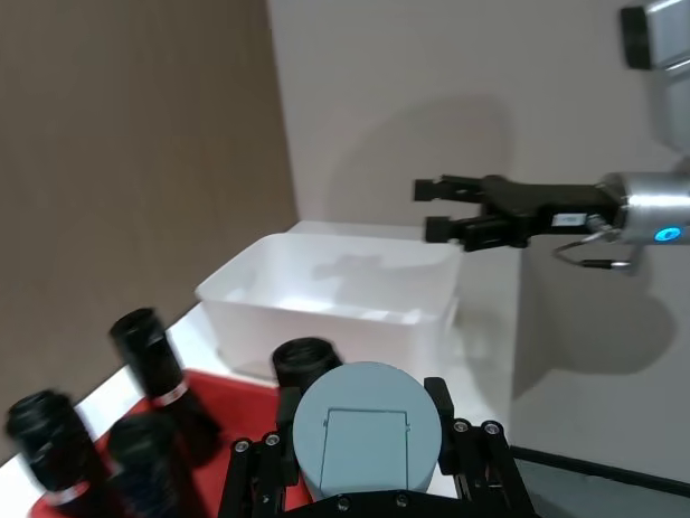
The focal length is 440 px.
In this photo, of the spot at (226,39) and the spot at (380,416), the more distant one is the spot at (226,39).
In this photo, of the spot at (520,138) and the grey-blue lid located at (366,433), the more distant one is the spot at (520,138).
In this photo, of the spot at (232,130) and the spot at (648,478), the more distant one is the spot at (648,478).
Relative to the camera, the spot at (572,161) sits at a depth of 782 millimeters.
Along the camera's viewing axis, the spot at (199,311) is 708 millimeters out.
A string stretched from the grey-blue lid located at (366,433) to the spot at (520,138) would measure 764 millimeters.
